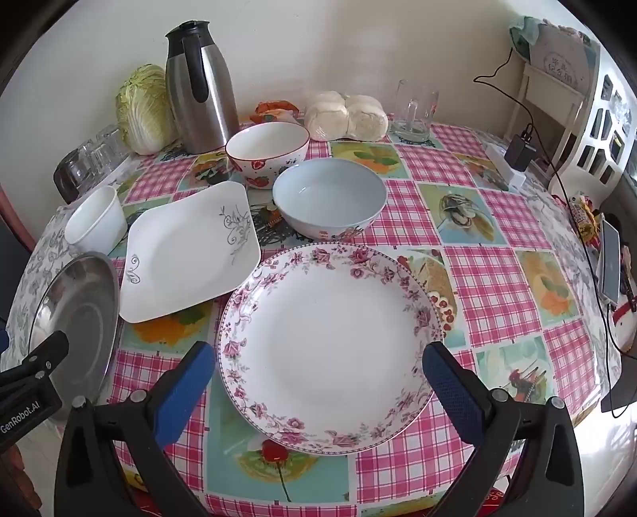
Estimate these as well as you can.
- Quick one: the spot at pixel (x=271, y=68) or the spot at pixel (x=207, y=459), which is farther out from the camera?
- the spot at pixel (x=271, y=68)
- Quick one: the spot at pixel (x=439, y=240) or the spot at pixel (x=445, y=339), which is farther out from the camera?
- the spot at pixel (x=439, y=240)
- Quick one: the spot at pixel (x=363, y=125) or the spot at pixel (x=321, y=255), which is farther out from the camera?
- the spot at pixel (x=363, y=125)
